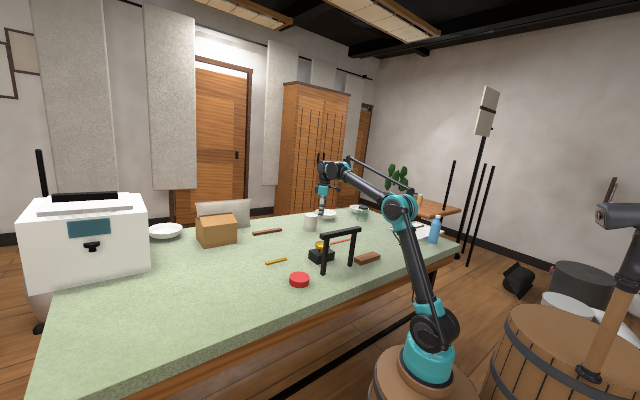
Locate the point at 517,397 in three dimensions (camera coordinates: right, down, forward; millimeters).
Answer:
(630, 630, 831)

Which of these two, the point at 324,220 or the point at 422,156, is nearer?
the point at 324,220

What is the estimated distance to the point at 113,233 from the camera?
43.93 inches

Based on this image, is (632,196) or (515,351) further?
(632,196)

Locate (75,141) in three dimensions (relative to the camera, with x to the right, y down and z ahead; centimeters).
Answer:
(-270.2, -64.7, 287.9)

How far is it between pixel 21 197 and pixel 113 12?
2327 millimetres

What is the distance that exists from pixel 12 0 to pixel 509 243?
21.835 ft

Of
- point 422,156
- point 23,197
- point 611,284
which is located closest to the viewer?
point 611,284

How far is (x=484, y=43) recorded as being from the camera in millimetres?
4108

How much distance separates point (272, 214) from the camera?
491.8cm

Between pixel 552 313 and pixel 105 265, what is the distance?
179.7cm

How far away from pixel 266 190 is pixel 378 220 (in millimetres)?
2848

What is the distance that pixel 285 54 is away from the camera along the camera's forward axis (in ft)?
13.423

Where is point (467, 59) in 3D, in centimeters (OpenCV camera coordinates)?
(244.4, -232.8, 431.5)

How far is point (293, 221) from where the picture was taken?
2138mm

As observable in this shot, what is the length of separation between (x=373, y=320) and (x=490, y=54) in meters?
4.345

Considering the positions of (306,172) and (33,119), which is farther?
(306,172)

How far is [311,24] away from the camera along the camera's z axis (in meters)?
4.211

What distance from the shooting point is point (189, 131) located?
3.543m

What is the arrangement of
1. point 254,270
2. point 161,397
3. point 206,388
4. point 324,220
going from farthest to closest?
point 324,220 > point 206,388 > point 254,270 > point 161,397

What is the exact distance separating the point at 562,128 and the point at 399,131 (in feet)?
8.374

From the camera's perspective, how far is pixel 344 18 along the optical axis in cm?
386.9

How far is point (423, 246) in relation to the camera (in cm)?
190.5
